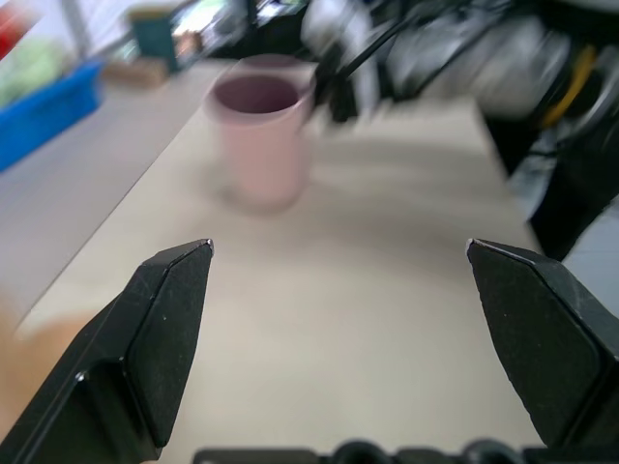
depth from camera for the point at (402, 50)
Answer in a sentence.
The distance between the lens and the point at (402, 50) is 30 centimetres.
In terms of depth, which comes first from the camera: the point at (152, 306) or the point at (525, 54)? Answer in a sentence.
Weighing the point at (152, 306) against the point at (525, 54) for camera distance, the nearer is the point at (152, 306).
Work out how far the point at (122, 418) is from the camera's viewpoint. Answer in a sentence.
The point at (122, 418) lies at roughly 6 centimetres from the camera.
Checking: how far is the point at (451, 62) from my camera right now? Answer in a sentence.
Seen from the camera, the point at (451, 62) lies at a depth of 30 centimetres.
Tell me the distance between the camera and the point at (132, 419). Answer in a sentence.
The point at (132, 419) has a depth from the camera of 6 centimetres.
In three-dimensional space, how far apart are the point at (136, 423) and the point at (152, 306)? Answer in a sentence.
distance from the point at (136, 423) to the point at (152, 306) is roughly 2 centimetres
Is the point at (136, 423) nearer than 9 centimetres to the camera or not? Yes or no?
Yes.
